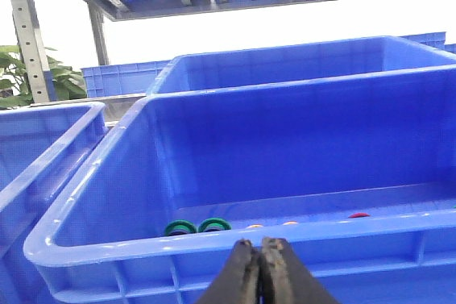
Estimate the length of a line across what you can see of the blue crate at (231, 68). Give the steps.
Real span ≈ 42.8 cm
Edge pixels: (159, 76), (434, 49)
Apparent span = sqrt((434 - 159)^2 + (76 - 49)^2) = 276 px
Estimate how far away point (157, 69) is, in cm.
142.6
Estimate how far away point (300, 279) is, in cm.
8.9
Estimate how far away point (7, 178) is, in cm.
50.9
